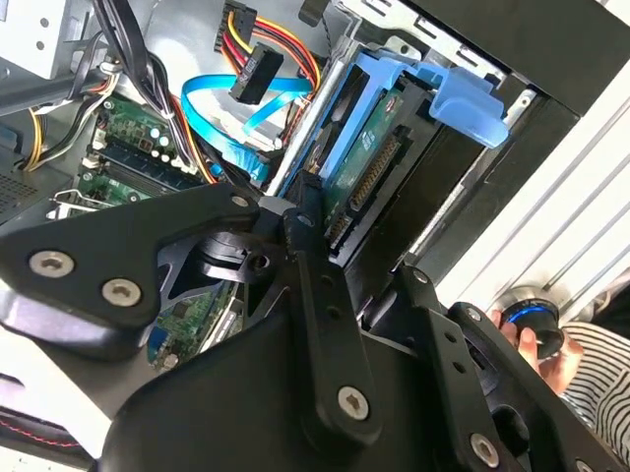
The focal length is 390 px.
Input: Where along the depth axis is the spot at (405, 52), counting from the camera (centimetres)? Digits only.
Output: 17.3
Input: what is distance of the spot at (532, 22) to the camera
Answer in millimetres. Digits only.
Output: 154
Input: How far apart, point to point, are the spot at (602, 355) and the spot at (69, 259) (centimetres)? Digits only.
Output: 81.5
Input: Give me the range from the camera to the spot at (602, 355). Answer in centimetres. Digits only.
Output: 65.1
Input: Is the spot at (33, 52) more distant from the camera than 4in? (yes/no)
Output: yes
